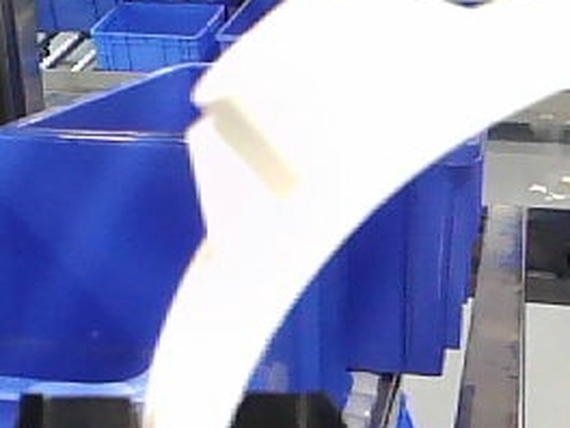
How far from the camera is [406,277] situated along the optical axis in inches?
27.35

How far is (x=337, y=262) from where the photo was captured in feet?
2.232

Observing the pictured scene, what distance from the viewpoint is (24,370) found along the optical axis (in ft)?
2.444

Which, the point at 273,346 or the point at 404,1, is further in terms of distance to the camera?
the point at 273,346

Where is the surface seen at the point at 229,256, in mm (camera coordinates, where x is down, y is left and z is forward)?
(4, 5, 103)

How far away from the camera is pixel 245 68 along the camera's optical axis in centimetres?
10.4

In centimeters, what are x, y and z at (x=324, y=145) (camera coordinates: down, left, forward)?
(-0.6, -0.4, 9.9)

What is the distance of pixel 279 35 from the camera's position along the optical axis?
0.105 m

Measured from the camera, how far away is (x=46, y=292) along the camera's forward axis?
0.775 metres

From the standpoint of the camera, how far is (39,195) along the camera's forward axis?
0.758 m

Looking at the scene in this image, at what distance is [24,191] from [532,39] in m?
0.694

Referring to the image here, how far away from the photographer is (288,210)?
0.330ft

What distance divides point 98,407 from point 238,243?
0.024m

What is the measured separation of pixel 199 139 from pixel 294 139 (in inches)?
0.46

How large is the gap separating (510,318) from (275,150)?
2.357 feet

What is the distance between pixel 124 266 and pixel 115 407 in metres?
0.654

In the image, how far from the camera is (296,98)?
0.101 meters

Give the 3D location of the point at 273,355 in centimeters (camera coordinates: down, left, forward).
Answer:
(6.9, 0.6, 52.8)
